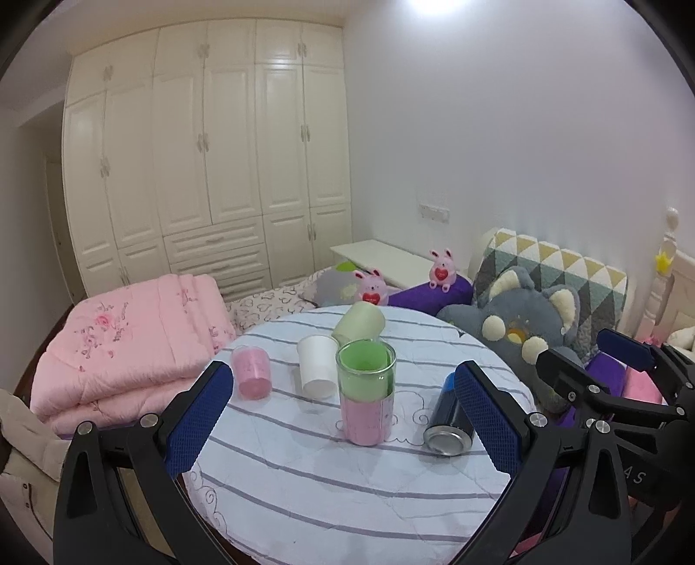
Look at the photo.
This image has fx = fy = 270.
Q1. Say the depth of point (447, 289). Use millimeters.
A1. Close to 1014 mm.

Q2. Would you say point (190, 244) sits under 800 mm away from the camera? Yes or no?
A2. No.

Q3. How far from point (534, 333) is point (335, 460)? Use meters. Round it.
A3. ~0.77 m

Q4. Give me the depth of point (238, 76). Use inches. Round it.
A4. It's 56 in away.

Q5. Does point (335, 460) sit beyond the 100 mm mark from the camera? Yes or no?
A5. Yes.

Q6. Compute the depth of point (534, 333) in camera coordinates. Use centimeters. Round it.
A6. Estimated at 70 cm.

